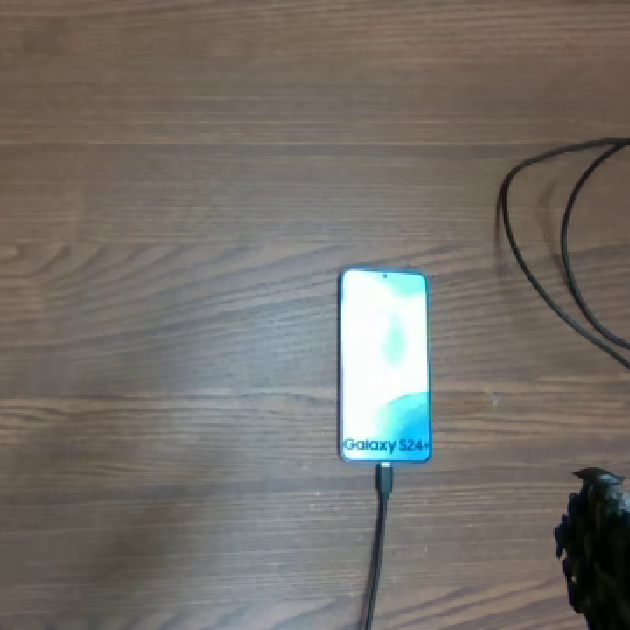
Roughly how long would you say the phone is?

6.1 in

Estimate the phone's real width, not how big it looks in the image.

3.0 in

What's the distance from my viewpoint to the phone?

18.7 in

